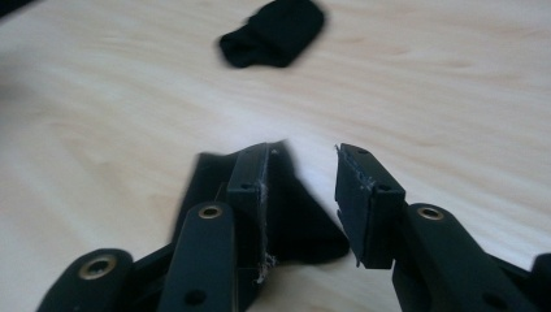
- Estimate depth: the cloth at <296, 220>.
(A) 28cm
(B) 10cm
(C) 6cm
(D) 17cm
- (D)
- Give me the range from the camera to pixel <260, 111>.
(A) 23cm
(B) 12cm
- (A)
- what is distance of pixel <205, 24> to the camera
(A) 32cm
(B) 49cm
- (A)
